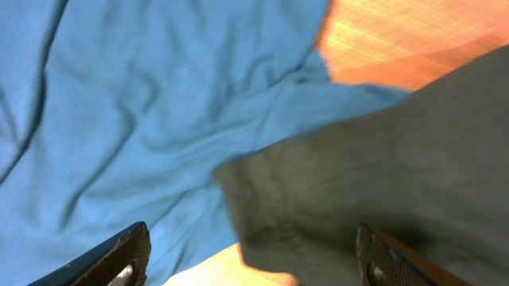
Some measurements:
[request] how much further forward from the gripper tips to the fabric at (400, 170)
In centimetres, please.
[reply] About 12.4 centimetres
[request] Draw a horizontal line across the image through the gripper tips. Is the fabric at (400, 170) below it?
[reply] No
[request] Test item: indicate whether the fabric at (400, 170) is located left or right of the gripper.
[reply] Right
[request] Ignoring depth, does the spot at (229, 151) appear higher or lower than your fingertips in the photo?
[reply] Higher
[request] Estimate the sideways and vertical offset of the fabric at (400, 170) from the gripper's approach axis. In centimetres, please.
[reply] 13.0 centimetres to the right and 4.9 centimetres down
